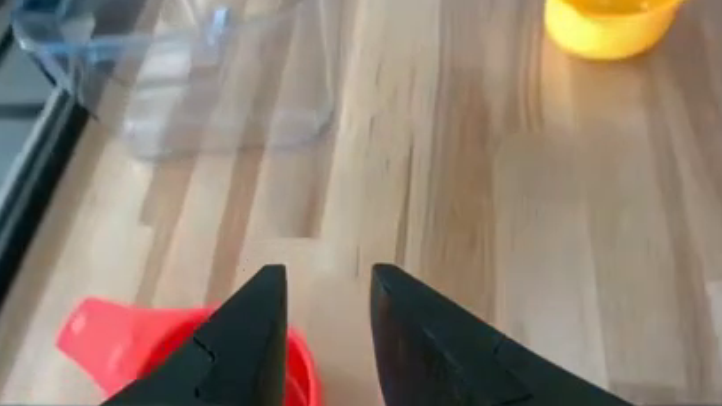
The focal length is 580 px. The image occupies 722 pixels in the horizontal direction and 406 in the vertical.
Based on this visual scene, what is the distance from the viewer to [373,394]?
0.874ft

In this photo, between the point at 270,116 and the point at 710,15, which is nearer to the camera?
the point at 270,116

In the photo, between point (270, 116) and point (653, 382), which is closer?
point (653, 382)

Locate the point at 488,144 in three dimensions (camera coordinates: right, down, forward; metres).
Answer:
(0.070, -0.033, 0.335)

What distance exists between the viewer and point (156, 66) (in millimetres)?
282

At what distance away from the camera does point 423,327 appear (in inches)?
3.19

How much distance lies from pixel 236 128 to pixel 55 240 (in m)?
0.13

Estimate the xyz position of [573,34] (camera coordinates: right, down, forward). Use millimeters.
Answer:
(119, -96, 342)

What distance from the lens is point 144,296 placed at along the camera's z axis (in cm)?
30.7

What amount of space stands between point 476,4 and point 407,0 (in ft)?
0.16

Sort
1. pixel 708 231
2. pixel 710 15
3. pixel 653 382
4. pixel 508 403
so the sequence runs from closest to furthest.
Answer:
pixel 508 403
pixel 653 382
pixel 708 231
pixel 710 15

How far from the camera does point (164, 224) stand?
33.3 centimetres

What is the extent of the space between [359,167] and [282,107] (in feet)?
0.19

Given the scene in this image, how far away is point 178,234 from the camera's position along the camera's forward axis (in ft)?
1.07

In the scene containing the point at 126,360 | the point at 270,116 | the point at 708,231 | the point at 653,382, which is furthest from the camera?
the point at 270,116

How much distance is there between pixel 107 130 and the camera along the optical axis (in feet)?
1.26

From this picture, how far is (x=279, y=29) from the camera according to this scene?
0.27 metres

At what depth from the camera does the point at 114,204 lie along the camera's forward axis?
13.63 inches

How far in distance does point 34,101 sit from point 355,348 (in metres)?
1.87

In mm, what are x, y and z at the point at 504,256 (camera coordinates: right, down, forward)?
(69, 26, 297)

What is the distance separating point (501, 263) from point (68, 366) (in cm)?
23.1

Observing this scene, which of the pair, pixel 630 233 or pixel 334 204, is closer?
pixel 630 233

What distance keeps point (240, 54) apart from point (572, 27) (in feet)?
0.62
